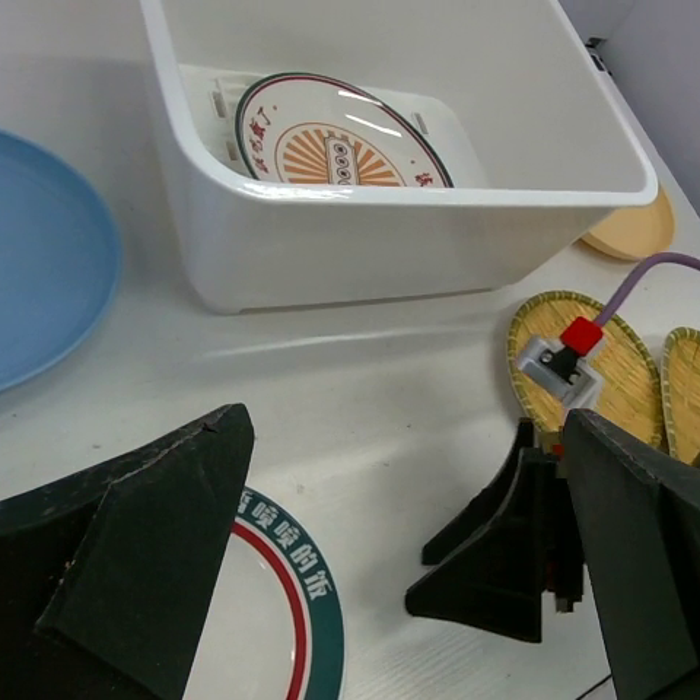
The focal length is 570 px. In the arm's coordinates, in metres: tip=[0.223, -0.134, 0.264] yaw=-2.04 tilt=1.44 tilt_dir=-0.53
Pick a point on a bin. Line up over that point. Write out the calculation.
Bin: at (407, 219)
Going straight down, the gripper lands at: (233, 575)
Gap right in the image: about 0.039 m
Gap up in the image: about 0.169 m
Image right, in the arm's axes = (cos(yaw), sin(yaw)) = (cos(-2.04), sin(-2.04)) = (-0.452, -0.892)
Image up, in the arm's axes = (-sin(yaw), cos(yaw)) = (0.892, -0.452)
Move = gap right * image right + gap up * image up = 0.039 * (-0.452, -0.892) + 0.169 * (0.892, -0.452) = (0.133, -0.111) m
Goal = tip + move = (0.223, -0.134) + (0.133, -0.111) = (0.356, -0.245) m
Length of the move = sqrt(0.133^2 + (-0.111)^2) = 0.173 m
Lined up before moving (within 0.02 m)? 0.173 >= 0.02, so no
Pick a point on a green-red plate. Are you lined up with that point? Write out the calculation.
Green-red plate: at (283, 613)
Going straight down, the gripper lands at: (233, 575)
Gap right in the image: about 0.033 m
Gap up in the image: about -0.018 m
Image right, in the arm's axes = (cos(yaw), sin(yaw)) = (cos(-2.04), sin(-2.04)) = (-0.452, -0.892)
Image up, in the arm's axes = (-sin(yaw), cos(yaw)) = (0.892, -0.452)
Move = gap right * image right + gap up * image up = 0.033 * (-0.452, -0.892) + (-0.018) * (0.892, -0.452) = (-0.031, -0.021) m
Goal = tip + move = (0.223, -0.134) + (-0.031, -0.021) = (0.192, -0.155) m
Length of the move = sqrt((-0.031)^2 + (-0.021)^2) = 0.037 m
Lined up (within 0.02 m)? 0.037 >= 0.02, so no
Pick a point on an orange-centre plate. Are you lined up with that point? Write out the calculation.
Orange-centre plate: at (334, 139)
Going straight down, the gripper lands at: (233, 575)
Gap right in the image: about 0.014 m
Gap up in the image: about 0.346 m
Image right, in the arm's axes = (cos(yaw), sin(yaw)) = (cos(-2.04), sin(-2.04)) = (-0.452, -0.892)
Image up, in the arm's axes = (-sin(yaw), cos(yaw)) = (0.892, -0.452)
Move = gap right * image right + gap up * image up = 0.014 * (-0.452, -0.892) + 0.346 * (0.892, -0.452) = (0.302, -0.169) m
Goal = tip + move = (0.223, -0.134) + (0.302, -0.169) = (0.525, -0.303) m
Length of the move = sqrt(0.302^2 + (-0.169)^2) = 0.346 m
Lined up (within 0.02 m)? 0.346 >= 0.02, so no
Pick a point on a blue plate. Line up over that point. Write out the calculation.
Blue plate: at (28, 263)
Going straight down, the gripper lands at: (233, 575)
Gap right in the image: about -0.162 m
Gap up in the image: about 0.175 m
Image right, in the arm's axes = (cos(yaw), sin(yaw)) = (cos(-2.04), sin(-2.04)) = (-0.452, -0.892)
Image up, in the arm's axes = (-sin(yaw), cos(yaw)) = (0.892, -0.452)
Move = gap right * image right + gap up * image up = -0.162 * (-0.452, -0.892) + 0.175 * (0.892, -0.452) = (0.229, 0.065) m
Goal = tip + move = (0.223, -0.134) + (0.229, 0.065) = (0.452, -0.069) m
Length of the move = sqrt(0.229^2 + 0.065^2) = 0.238 m
Lined up before moving (within 0.02 m)? 0.238 >= 0.02, so no
